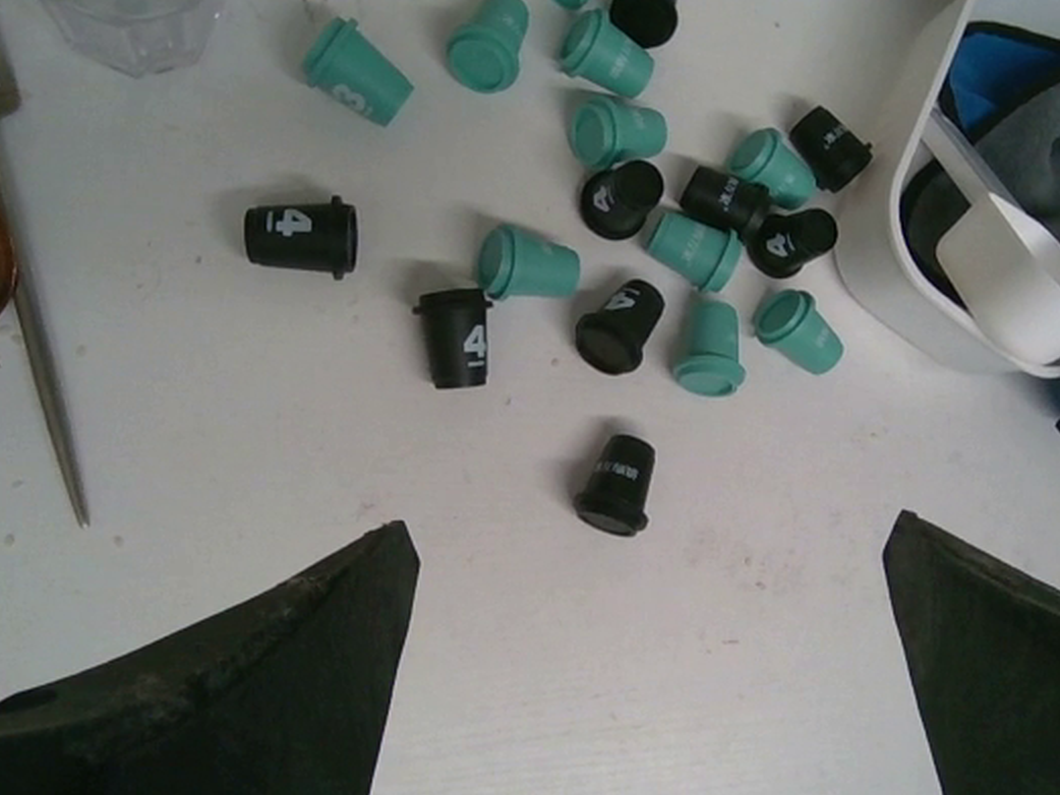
width (the green cup at pixel (x=344, y=68)): 2.9 cm.
